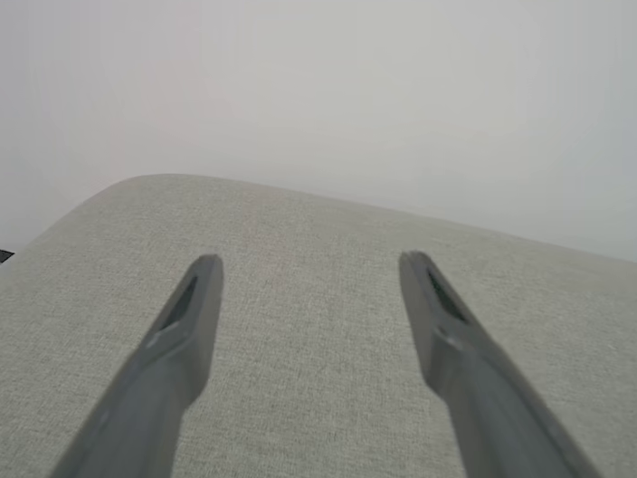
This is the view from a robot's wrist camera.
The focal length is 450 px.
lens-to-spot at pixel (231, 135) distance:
61 cm
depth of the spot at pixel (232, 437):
24 cm
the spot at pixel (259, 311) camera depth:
31 cm
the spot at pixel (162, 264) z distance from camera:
35 cm
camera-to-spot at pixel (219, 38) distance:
54 cm
